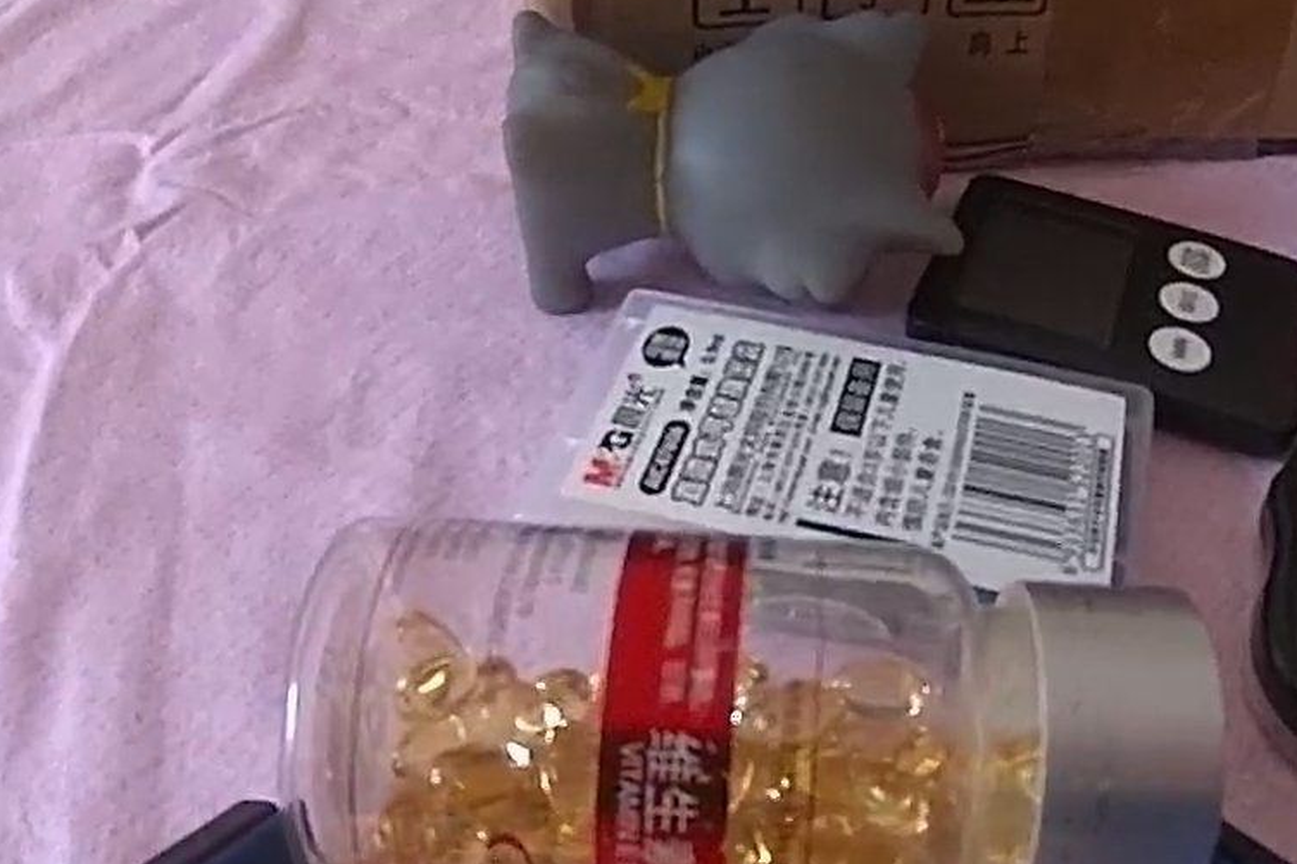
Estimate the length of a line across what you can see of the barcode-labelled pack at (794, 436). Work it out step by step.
True size ≈ 8.4 cm
Edges: (579, 401), (1131, 492)
Apparent size = √((1131 - 579)² + (492 - 401)²) = 559 px
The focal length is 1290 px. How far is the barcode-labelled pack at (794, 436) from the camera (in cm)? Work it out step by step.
Distance from the camera = focal length × true size / apparent size = 1290 × 8.4 / 559 = 19.4 cm
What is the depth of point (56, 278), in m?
0.230
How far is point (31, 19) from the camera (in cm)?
31.2
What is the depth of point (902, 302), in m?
0.224
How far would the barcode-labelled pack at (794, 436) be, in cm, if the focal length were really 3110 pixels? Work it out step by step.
Distance from the camera = focal length × true size / apparent size = 3110 × 8.4 / 559 = 46.7 cm
